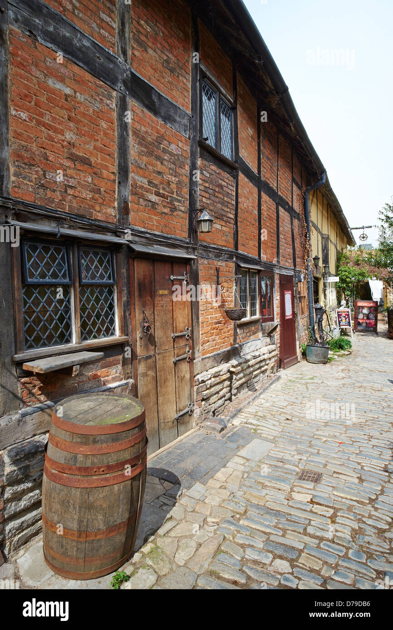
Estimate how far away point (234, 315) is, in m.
5.250
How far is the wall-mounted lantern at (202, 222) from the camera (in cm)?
447.7
